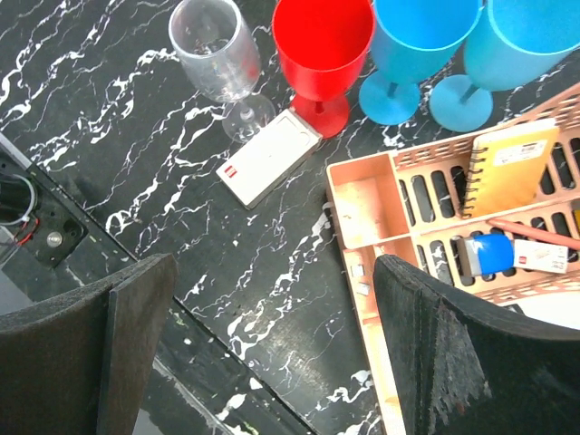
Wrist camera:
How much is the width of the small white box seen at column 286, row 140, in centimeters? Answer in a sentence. From the image, the width of the small white box seen at column 286, row 140 is estimated at 5.8 centimeters.
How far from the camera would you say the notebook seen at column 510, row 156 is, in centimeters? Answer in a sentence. The range from the camera to the notebook seen at column 510, row 156 is 35.0 centimeters.
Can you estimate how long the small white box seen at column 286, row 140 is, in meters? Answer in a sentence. The estimate for the length of the small white box seen at column 286, row 140 is 0.114 meters.
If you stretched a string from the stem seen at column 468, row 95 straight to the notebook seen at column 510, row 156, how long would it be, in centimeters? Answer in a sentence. As the crow flies, the stem seen at column 468, row 95 to the notebook seen at column 510, row 156 is 10.1 centimeters.
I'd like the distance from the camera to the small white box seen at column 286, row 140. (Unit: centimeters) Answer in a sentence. In this image, the depth of the small white box seen at column 286, row 140 is roughly 40.8 centimeters.
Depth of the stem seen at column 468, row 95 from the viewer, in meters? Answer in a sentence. The stem seen at column 468, row 95 is at a depth of 0.410 meters.
